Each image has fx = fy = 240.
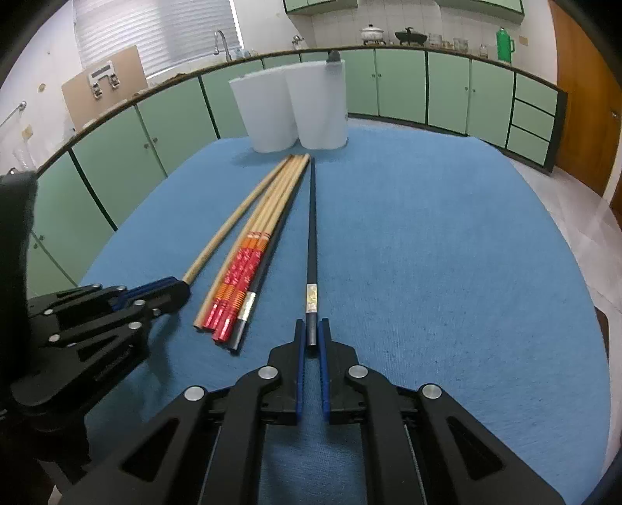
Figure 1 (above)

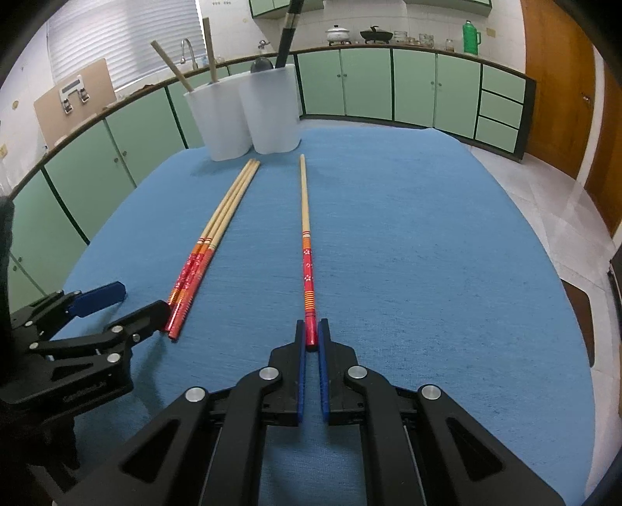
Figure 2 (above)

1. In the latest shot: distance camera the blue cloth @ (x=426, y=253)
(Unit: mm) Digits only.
155
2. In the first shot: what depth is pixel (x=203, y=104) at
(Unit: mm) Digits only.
1124
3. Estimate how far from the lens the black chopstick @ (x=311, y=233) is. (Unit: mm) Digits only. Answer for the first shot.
180
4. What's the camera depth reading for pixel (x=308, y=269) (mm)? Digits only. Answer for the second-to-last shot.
157
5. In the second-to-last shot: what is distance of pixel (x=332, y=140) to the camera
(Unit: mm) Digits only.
285
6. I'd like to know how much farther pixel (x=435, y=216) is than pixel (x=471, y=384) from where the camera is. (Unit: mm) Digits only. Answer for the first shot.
86
